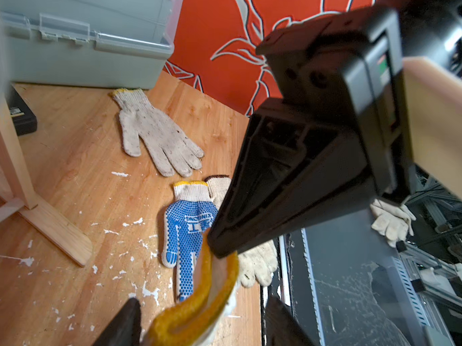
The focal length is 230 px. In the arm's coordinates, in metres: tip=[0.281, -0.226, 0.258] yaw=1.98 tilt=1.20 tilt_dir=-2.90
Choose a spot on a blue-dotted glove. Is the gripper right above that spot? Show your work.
Blue-dotted glove: pixel (189, 216)
Going straight down, the gripper lands at: (201, 307)
Error right in the image ~ 0.079 m, ignoring height (the point only appears left of the landing spot because of the viewpoint)
Error up in the image ~ 0.192 m
Image right, in the arm's axes = (cos(yaw), sin(yaw)) = (cos(1.98), sin(1.98)) = (-0.398, 0.917)
Image up, in the arm's axes = (-sin(yaw), cos(yaw)) = (-0.917, -0.398)
Move = error right * image right + error up * image up = 0.079 * (-0.398, 0.917) + 0.192 * (-0.917, -0.398) = (-0.208, -0.004) m
New position = tip + move = (0.281, -0.226) + (-0.208, -0.004) = (0.073, -0.230) m
Distance to move = sqrt((-0.208)**2 + (-0.004)**2) = 0.208 m
Lined up (within 0.02 m)? 0.208 >= 0.02, so no
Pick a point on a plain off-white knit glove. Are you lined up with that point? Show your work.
Plain off-white knit glove: pixel (174, 150)
Going straight down, the gripper lands at: (201, 307)
Error right in the image ~ 0.037 m, ignoring height (the point only appears left of the landing spot because of the viewpoint)
Error up in the image ~ 0.329 m
Image right, in the arm's axes = (cos(yaw), sin(yaw)) = (cos(1.98), sin(1.98)) = (-0.398, 0.917)
Image up, in the arm's axes = (-sin(yaw), cos(yaw)) = (-0.917, -0.398)
Move = error right * image right + error up * image up = 0.037 * (-0.398, 0.917) + 0.329 * (-0.917, -0.398) = (-0.316, -0.097) m
New position = tip + move = (0.281, -0.226) + (-0.316, -0.097) = (-0.035, -0.323) m
Distance to move = sqrt((-0.316)**2 + (-0.097)**2) = 0.331 m
Lined up (within 0.02 m)? 0.331 >= 0.02, so no
